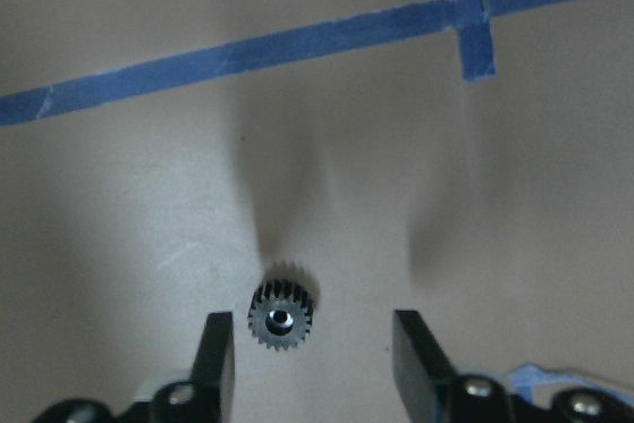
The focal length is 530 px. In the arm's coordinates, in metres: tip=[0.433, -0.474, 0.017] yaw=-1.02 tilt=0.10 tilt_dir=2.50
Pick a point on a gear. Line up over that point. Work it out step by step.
Gear: at (282, 309)
Going straight down, the gripper lands at: (313, 311)
Offset right in the picture ~ -0.010 m
Offset up in the picture ~ 0.001 m
Picture right, in the arm's axes = (cos(yaw), sin(yaw)) = (cos(-1.02), sin(-1.02)) = (0.523, -0.852)
Picture up, in the arm's axes = (-sin(yaw), cos(yaw)) = (0.852, 0.523)
Move = offset right * picture right + offset up * picture up = -0.010 * (0.523, -0.852) + 0.001 * (0.852, 0.523) = (-0.004, 0.009) m
Target = tip + move = (0.433, -0.474) + (-0.004, 0.009) = (0.429, -0.465) m
Length of the move = sqrt((-0.004)**2 + 0.009**2) = 0.010 m
Lined up to begin with (within 0.02 m)? 0.010 < 0.02, so yes
